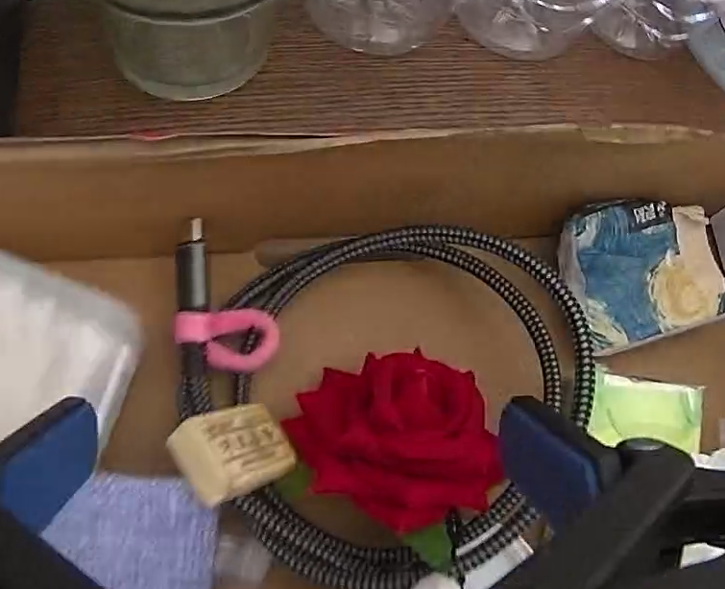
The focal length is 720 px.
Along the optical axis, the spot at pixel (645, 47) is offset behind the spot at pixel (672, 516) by twenty-one centimetres.
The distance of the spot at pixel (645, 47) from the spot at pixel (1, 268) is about twenty-eight centimetres.
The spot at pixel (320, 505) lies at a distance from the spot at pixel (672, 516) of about thirteen centimetres.
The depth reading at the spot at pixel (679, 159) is twenty-one centimetres.
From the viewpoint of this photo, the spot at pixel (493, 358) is twenty-four centimetres away.
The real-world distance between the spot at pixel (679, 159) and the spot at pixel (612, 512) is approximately seventeen centimetres.
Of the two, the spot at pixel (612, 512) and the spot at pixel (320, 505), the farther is the spot at pixel (320, 505).
